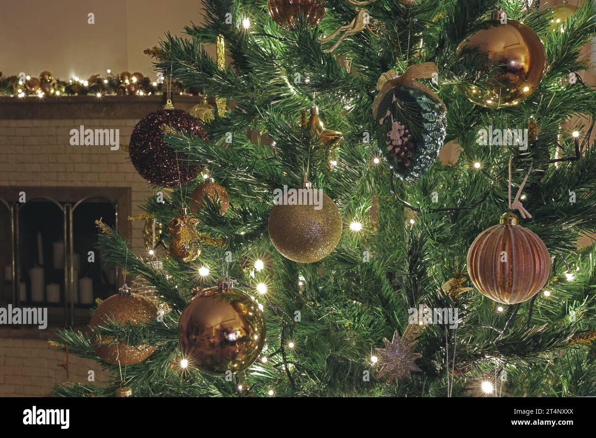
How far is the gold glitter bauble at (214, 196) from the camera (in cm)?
109.0
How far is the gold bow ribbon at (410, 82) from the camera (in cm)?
80.0
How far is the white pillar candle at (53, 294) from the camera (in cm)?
356.4
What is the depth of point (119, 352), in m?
1.122
